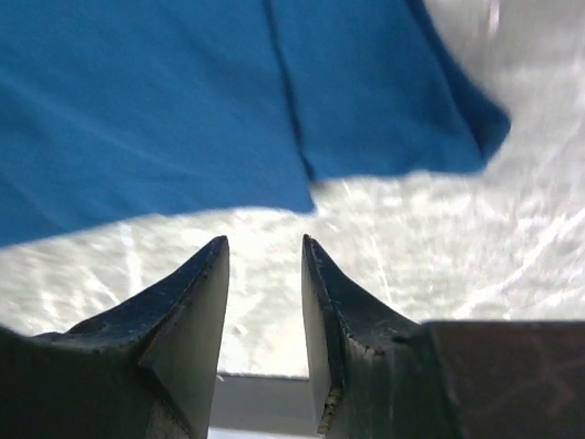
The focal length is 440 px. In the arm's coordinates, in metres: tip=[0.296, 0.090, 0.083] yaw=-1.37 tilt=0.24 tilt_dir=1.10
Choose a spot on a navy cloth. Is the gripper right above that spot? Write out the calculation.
Navy cloth: at (111, 73)
Going straight down, the gripper lands at: (295, 143)
Gap right in the image ≈ -0.081 m
Gap up in the image ≈ 0.028 m
Image right, in the arm's axes = (cos(yaw), sin(yaw)) = (cos(-1.37), sin(-1.37)) = (0.199, -0.980)
Image up, in the arm's axes = (-sin(yaw), cos(yaw)) = (0.980, 0.199)
Move = gap right × image right + gap up × image up = -0.081 × (0.199, -0.980) + 0.028 × (0.980, 0.199) = (0.011, 0.085) m
Goal = tip + move = (0.296, 0.090) + (0.011, 0.085) = (0.307, 0.175) m
Length of the move = √(0.011² + 0.085²) = 0.086 m
Lined up (within 0.02 m)? 0.086 ≥ 0.02, so no
